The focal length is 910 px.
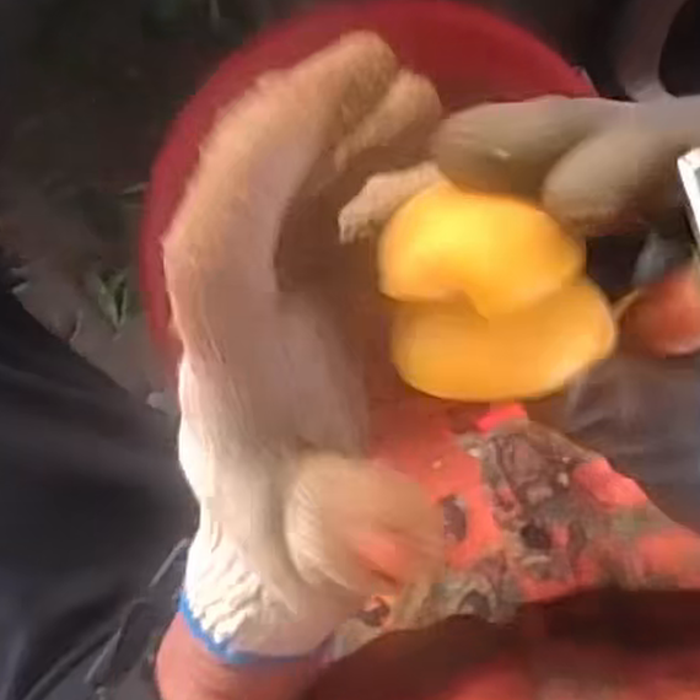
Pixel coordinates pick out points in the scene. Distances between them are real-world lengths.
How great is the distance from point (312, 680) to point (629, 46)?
54.3 cm

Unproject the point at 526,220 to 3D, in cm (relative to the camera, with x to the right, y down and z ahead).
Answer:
(3.8, -2.8, 19.4)

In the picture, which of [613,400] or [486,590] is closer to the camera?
[613,400]

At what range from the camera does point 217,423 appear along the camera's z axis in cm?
22.4

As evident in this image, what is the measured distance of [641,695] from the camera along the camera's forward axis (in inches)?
9.69

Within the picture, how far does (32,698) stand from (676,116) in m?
0.367

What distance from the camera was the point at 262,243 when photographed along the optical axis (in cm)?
20.4

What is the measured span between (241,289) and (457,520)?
227 mm

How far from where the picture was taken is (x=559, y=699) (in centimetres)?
24.3

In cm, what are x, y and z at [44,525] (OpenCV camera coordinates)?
(-13.7, 7.8, 41.2)

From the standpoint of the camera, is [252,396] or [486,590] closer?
[252,396]

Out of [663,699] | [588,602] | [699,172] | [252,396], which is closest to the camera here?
[699,172]

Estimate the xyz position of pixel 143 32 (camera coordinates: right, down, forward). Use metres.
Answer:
(-0.170, -0.261, 0.742)

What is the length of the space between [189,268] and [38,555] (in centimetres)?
25.8

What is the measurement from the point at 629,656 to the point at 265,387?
131mm

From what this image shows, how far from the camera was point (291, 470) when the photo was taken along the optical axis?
0.729 feet

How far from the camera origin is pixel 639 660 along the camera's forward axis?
25.8 cm

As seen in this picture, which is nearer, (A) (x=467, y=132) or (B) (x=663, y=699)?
(A) (x=467, y=132)

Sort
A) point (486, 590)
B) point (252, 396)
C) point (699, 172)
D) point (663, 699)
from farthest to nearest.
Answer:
point (486, 590) → point (663, 699) → point (252, 396) → point (699, 172)

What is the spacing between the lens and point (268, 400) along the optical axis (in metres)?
0.221

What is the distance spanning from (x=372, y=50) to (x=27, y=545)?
0.979 feet

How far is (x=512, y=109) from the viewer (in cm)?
19.7

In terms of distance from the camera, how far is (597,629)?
0.269 m
